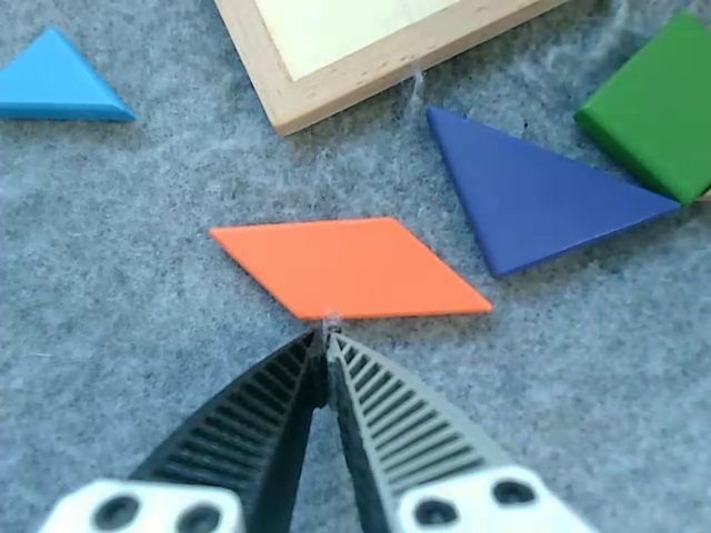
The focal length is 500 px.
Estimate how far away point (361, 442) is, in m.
0.086
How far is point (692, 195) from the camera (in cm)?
11.8
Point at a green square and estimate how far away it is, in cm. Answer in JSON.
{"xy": [657, 104], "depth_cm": 12.1}
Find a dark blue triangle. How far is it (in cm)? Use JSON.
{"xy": [528, 195], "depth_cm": 12.3}
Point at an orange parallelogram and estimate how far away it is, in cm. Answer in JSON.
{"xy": [350, 267], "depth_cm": 12.6}
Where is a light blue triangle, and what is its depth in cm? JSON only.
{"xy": [56, 83], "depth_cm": 13.7}
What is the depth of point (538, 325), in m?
0.129
